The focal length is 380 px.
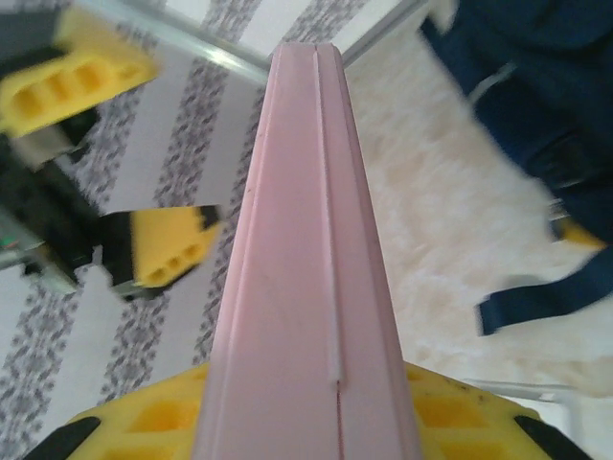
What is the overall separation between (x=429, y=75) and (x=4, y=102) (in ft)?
1.416

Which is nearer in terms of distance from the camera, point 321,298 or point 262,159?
point 321,298

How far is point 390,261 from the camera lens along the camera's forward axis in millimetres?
427

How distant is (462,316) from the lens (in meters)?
0.324

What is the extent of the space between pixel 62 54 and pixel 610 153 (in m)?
0.257

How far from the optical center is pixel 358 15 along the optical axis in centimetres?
59.0

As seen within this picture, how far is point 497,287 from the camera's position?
0.992ft

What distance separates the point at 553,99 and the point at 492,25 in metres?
0.088

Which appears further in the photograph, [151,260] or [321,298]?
[151,260]

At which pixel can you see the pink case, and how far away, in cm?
(306,240), 7.3 cm

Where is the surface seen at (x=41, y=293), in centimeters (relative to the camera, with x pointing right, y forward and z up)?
(-40.3, 56.7, -9.1)

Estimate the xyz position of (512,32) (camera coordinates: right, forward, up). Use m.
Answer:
(0.142, 0.257, 0.140)

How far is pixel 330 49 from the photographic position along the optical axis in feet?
0.518

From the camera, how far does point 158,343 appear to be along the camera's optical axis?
25.29 inches

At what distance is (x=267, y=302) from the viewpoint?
63 mm

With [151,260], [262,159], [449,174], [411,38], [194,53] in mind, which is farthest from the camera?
[194,53]

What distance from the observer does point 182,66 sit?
2.297 ft

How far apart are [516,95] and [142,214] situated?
0.888 feet
